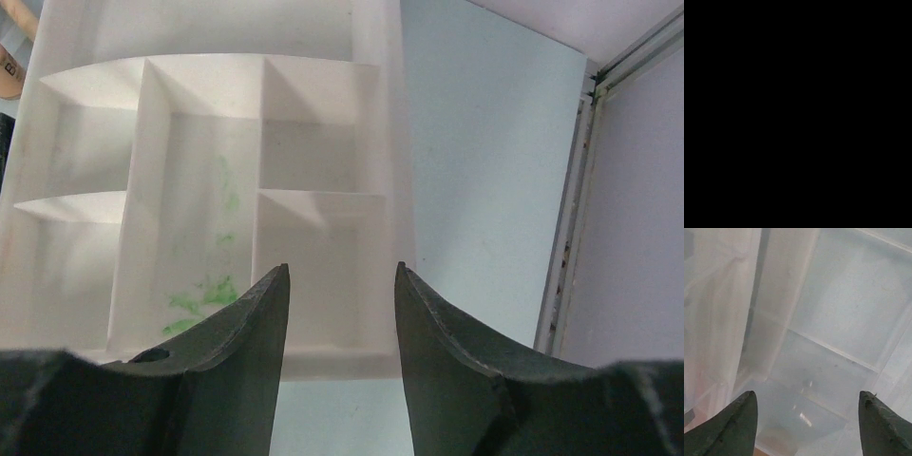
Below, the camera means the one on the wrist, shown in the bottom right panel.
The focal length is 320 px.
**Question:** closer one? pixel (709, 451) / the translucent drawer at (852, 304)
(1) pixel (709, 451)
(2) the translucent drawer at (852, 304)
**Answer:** 1

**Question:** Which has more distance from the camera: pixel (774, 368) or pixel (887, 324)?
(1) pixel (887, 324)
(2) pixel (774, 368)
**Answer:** 2

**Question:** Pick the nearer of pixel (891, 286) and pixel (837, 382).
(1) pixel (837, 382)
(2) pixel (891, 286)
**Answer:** 2

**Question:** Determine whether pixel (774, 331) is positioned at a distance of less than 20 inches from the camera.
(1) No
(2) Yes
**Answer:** 2

